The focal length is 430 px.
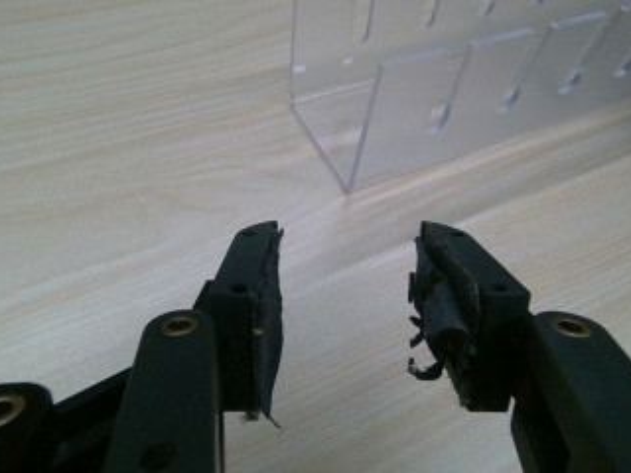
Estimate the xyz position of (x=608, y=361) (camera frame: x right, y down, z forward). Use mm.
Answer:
(42, 18, 62)

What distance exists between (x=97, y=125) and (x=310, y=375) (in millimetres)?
153

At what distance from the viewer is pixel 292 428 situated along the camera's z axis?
0.139m

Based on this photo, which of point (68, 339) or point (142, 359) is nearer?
point (142, 359)

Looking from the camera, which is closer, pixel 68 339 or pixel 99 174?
pixel 68 339

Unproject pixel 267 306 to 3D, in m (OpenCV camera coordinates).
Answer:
(-0.009, 0.014, 0.084)

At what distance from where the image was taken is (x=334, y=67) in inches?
8.38

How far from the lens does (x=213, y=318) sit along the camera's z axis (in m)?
0.074

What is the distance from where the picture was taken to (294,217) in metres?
0.184

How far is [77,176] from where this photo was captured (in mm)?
185

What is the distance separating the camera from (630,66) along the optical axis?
210 mm

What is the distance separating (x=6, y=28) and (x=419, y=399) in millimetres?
284

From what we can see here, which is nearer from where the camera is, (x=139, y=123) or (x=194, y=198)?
(x=194, y=198)

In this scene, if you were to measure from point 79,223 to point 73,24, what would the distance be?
142mm

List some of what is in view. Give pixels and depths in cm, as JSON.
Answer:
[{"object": "rack", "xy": [488, 89], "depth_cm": 17.2}]

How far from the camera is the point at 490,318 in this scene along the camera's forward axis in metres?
0.075

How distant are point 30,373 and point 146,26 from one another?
0.654ft

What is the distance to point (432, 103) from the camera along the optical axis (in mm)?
162
